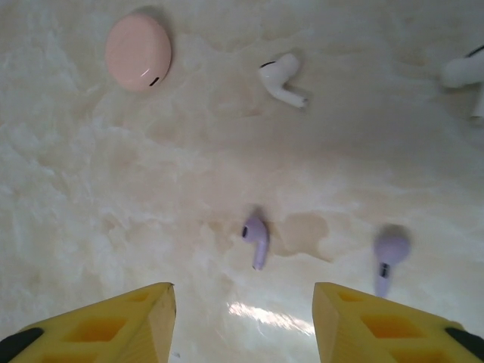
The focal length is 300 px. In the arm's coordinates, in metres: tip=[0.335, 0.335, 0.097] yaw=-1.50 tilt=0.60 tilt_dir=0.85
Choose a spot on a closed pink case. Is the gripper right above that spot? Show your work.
Closed pink case: at (138, 51)
Going straight down, the gripper lands at: (307, 241)
Error right in the image ≈ -0.103 m
Error up in the image ≈ 0.117 m
Image right, in the arm's axes = (cos(yaw), sin(yaw)) = (cos(-1.50), sin(-1.50)) = (0.071, -0.997)
Image up, in the arm's axes = (-sin(yaw), cos(yaw)) = (0.997, 0.071)
Move = error right · image right + error up · image up = -0.103 · (0.071, -0.997) + 0.117 · (0.997, 0.071) = (0.109, 0.111) m
New position = tip + move = (0.335, 0.335) + (0.109, 0.111) = (0.444, 0.446) m
Distance to move = √(0.109² + 0.111²) = 0.156 m
Lined up (within 0.02 m)? 0.156 ≥ 0.02, so no
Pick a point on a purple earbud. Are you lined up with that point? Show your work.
Purple earbud: at (255, 240)
Going straight down, the gripper lands at: (307, 241)
Error right in the image ≈ -0.029 m
Error up in the image ≈ -0.002 m
Image right, in the arm's axes = (cos(yaw), sin(yaw)) = (cos(-1.50), sin(-1.50)) = (0.071, -0.997)
Image up, in the arm's axes = (-sin(yaw), cos(yaw)) = (0.997, 0.071)
Move = error right · image right + error up · image up = -0.029 · (0.071, -0.997) + (-0.002) · (0.997, 0.071) = (-0.004, 0.029) m
New position = tip + move = (0.335, 0.335) + (-0.004, 0.029) = (0.331, 0.364) m
Distance to move = √((-0.004)² + 0.029²) = 0.029 m
Lined up (within 0.02 m)? 0.029 ≥ 0.02, so no
